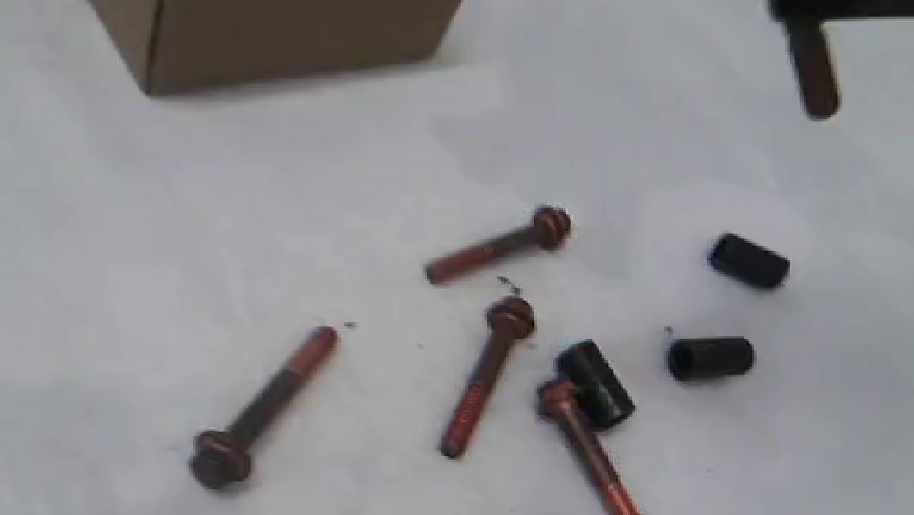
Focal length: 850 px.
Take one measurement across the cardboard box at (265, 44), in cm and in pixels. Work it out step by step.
Physical size ≈ 14.8 cm
Edge pixels: (116, 44), (439, 44)
Size in pixels = 439 − 116 = 323 px
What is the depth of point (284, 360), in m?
0.301
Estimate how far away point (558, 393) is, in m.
0.320
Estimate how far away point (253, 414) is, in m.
0.274
